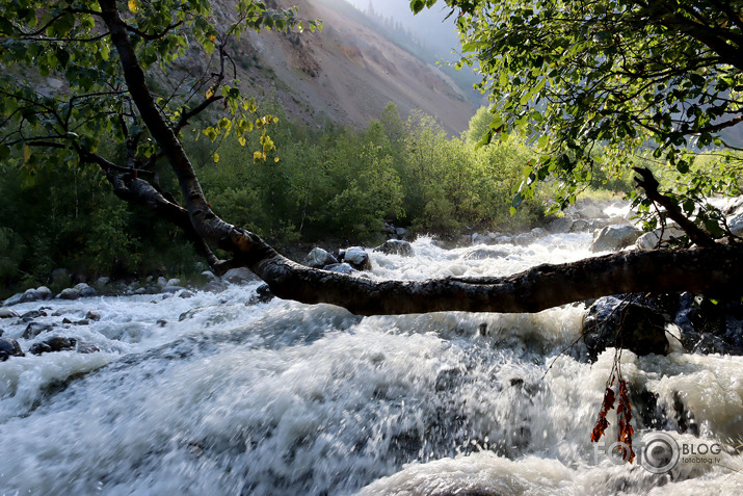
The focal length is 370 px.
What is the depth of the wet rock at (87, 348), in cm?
571.9
